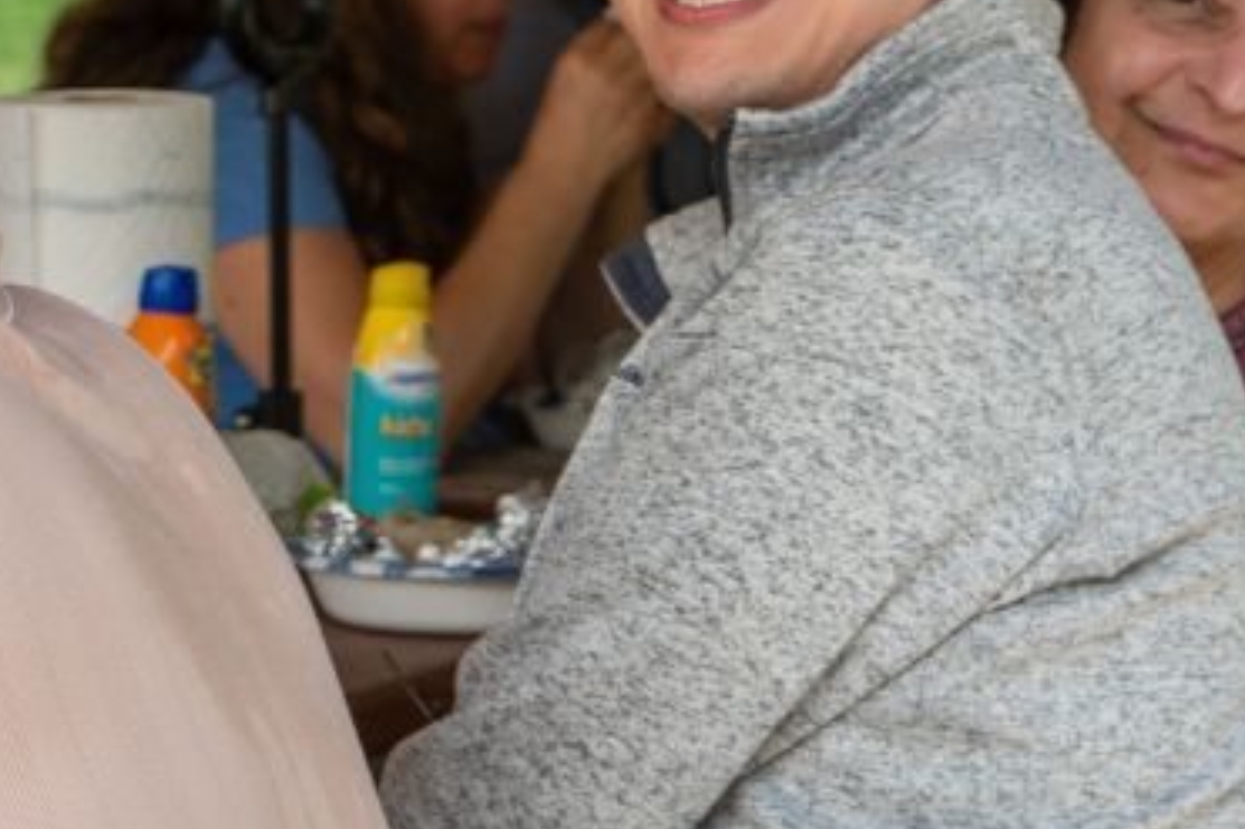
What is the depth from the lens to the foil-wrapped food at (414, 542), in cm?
351.4
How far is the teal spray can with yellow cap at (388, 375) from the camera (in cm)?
373.0
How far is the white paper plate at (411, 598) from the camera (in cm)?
339.8
